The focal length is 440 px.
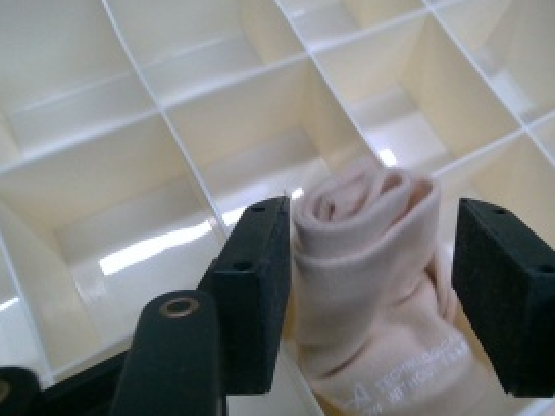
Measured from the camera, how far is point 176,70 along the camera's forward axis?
0.700 feet

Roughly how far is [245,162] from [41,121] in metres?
0.089

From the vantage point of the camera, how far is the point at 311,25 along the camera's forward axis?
22.7 cm

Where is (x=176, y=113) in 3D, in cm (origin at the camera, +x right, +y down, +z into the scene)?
(-3.4, -3.3, 15.7)

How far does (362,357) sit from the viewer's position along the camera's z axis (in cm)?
12.8

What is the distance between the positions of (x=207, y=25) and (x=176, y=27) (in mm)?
14

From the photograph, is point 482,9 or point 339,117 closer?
point 339,117

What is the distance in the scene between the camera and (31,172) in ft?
0.489

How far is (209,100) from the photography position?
15.9cm

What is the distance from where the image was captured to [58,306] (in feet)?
0.497

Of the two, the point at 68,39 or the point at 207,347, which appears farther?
the point at 68,39

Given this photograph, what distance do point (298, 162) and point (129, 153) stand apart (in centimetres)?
7.1

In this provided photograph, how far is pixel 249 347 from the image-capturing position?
0.250 ft

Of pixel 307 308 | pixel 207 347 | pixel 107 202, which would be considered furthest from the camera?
pixel 107 202

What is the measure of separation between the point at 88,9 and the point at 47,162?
0.234 ft

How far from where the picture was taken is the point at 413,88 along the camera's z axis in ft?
0.680

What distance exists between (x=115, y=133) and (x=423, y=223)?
0.335ft

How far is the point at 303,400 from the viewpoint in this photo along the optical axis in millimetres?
164

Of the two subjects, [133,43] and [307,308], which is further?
[133,43]

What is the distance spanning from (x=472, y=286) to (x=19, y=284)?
0.120 meters

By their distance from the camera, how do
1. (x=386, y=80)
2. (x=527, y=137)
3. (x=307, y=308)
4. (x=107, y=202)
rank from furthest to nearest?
(x=386, y=80)
(x=107, y=202)
(x=527, y=137)
(x=307, y=308)

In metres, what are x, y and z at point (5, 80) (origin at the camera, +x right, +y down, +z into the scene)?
(-0.109, -0.052, 0.193)

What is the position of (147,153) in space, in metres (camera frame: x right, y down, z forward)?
(-0.046, -0.020, 0.168)
